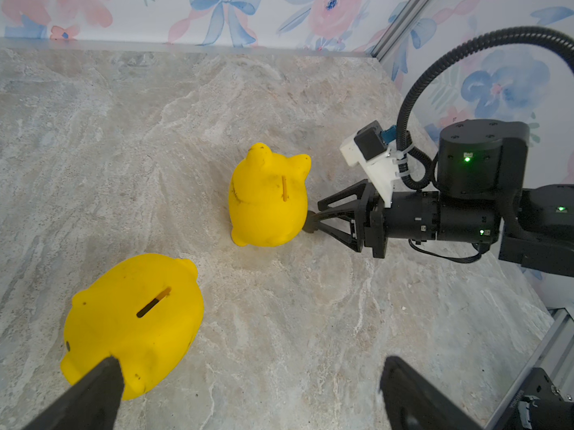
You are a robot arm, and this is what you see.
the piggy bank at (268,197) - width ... 9 cm.
